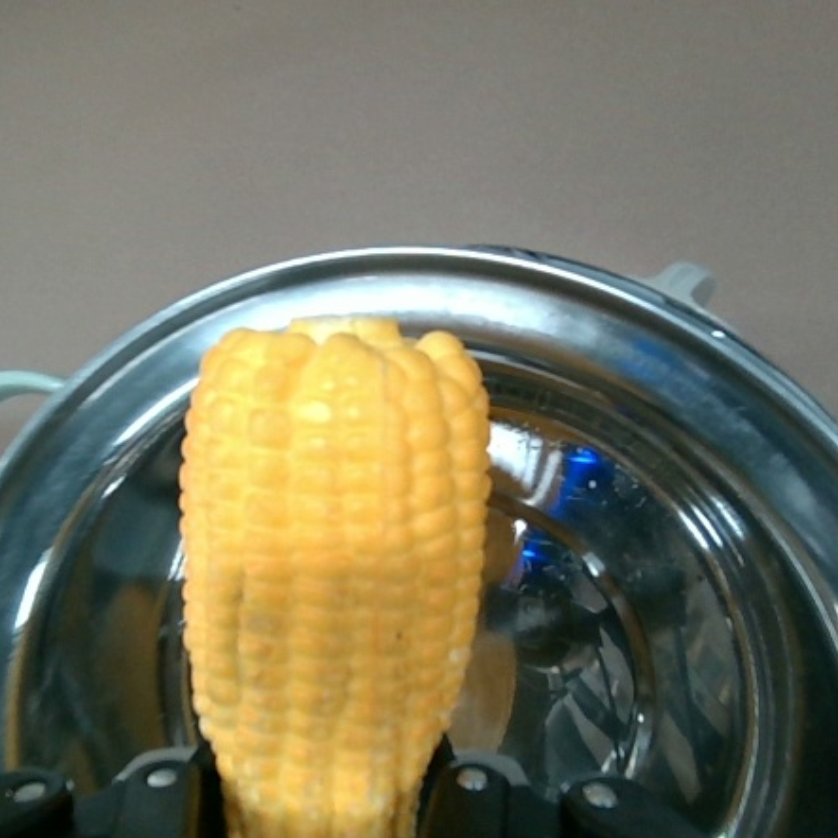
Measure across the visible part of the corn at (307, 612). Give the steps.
True size ≈ 4.6 cm
Edges: (184, 612), (479, 612)
Apparent size = 479 − 184 = 295 px
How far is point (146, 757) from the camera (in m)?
0.119
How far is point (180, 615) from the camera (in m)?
0.216
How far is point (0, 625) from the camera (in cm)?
18.2
